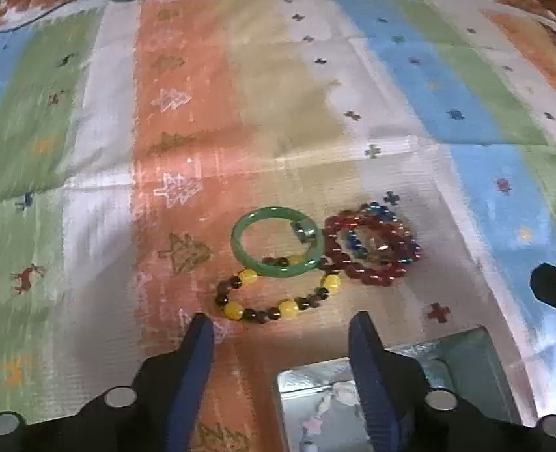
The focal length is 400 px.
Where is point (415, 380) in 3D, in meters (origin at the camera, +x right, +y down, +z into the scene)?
(0.032, 0.036, 0.085)

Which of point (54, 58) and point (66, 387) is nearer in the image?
point (66, 387)

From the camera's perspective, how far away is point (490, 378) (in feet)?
0.709

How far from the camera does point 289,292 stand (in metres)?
0.306

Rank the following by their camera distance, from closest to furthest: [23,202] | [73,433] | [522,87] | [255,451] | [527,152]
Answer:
[73,433]
[255,451]
[23,202]
[527,152]
[522,87]

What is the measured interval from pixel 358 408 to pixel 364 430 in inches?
0.68

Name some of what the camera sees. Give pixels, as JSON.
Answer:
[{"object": "pastel charm bracelet", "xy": [334, 422]}]

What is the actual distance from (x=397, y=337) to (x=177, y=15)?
1.702 ft

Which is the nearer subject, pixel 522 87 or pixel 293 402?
pixel 293 402

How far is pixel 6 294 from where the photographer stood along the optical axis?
27.3 cm

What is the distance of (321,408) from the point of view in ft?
0.823

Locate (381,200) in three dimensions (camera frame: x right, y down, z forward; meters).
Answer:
(0.096, -0.023, 0.363)

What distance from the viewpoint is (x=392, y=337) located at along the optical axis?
29.3 cm

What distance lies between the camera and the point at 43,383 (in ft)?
0.776

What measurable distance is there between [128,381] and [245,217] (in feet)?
0.542

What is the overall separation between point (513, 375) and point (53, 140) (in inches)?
19.17

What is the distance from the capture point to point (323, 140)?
15.51 inches

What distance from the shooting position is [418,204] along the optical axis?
36.2 centimetres
